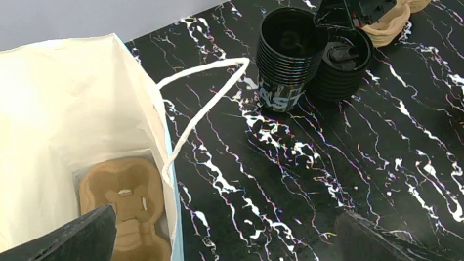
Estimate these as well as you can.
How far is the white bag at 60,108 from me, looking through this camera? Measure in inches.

15.0 in

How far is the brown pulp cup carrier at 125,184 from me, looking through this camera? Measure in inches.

20.8 in

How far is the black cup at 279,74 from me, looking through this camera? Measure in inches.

19.9 in

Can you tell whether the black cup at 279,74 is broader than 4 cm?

yes

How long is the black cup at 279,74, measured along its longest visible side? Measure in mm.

146 mm

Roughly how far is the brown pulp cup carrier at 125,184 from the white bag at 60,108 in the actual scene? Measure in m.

0.171 m

